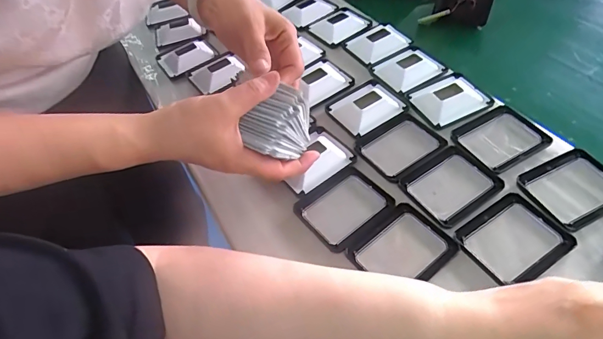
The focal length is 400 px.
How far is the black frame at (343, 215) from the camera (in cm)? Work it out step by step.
Opposite edges: (315, 235), (371, 180)
Actual span ~ 7.6 cm
Apparent span = sqrt((371 - 315)**2 + (235 - 180)**2) = 78 px
Depth = focal length * actual span / apparent span = 400 * 7.6 / 78 = 39.0 cm
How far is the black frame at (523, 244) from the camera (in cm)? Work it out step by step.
Opposite edges: (455, 232), (576, 244)
Actual span ~ 10.5 cm
Apparent span = sqrt((576 - 455)**2 + (244 - 232)**2) = 122 px
Depth = focal length * actual span / apparent span = 400 * 10.5 / 122 = 34.4 cm
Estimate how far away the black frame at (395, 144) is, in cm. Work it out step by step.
Opposite edges: (371, 166), (426, 126)
Actual span ~ 7.2 cm
Apparent span = sqrt((426 - 371)**2 + (166 - 126)**2) = 68 px
Depth = focal length * actual span / apparent span = 400 * 7.2 / 68 = 42.4 cm
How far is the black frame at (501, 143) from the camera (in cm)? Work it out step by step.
Opposite edges: (451, 135), (552, 140)
Actual span ~ 10.7 cm
Apparent span = sqrt((552 - 451)**2 + (140 - 135)**2) = 101 px
Depth = focal length * actual span / apparent span = 400 * 10.7 / 101 = 42.4 cm
